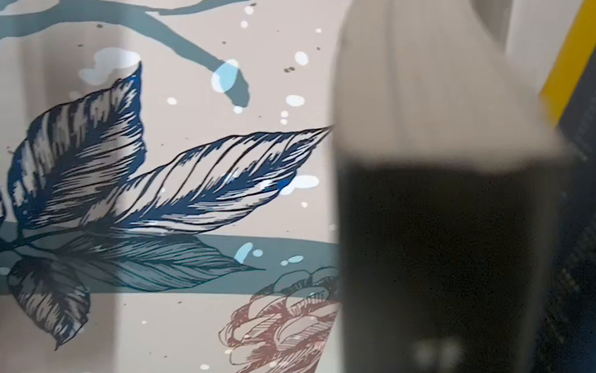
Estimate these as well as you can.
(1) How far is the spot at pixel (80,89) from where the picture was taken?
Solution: 38.9 cm
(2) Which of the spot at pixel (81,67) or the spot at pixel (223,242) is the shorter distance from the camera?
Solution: the spot at pixel (81,67)
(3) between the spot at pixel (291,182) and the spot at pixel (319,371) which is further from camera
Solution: the spot at pixel (319,371)
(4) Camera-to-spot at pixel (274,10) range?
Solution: 35.4 cm
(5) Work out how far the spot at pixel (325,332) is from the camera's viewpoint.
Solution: 61.1 cm
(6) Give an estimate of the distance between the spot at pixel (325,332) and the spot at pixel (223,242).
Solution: 19.6 cm
